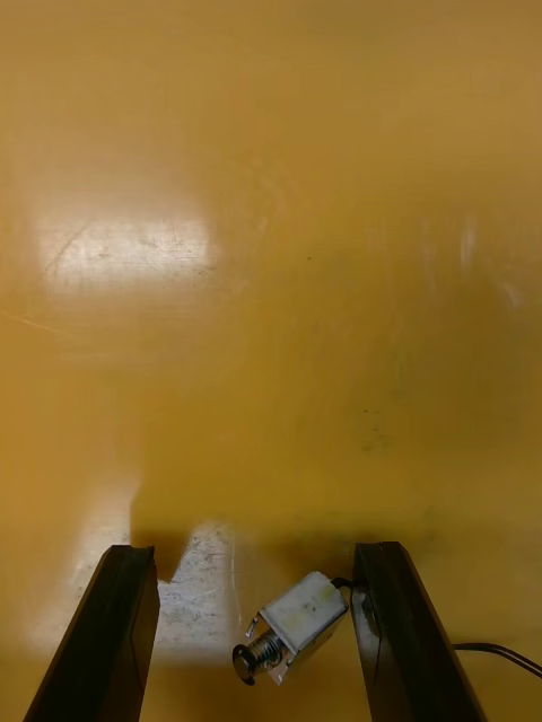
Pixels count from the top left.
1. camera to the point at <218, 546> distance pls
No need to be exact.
0.10 meters.
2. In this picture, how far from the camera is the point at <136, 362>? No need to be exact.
0.10 meters.
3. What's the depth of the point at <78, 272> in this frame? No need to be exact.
0.09 meters.
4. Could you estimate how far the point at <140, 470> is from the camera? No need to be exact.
0.10 meters.
